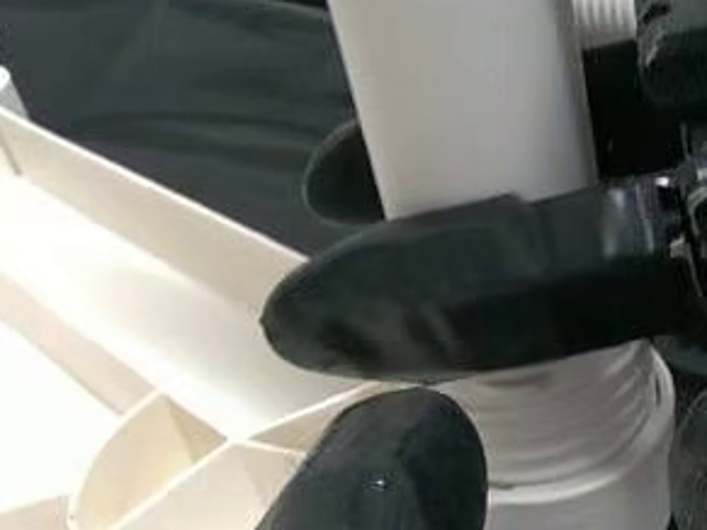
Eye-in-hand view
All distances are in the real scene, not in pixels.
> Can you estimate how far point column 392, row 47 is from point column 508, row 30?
~1.7 cm
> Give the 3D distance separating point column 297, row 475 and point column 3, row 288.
~24.4 cm
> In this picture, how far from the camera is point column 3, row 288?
~30.6 cm
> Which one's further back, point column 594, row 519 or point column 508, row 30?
point column 594, row 519
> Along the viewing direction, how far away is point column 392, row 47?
~14.4 cm
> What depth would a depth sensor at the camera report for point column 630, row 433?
~18.2 cm
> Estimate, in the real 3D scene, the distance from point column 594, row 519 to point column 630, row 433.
~1.8 cm
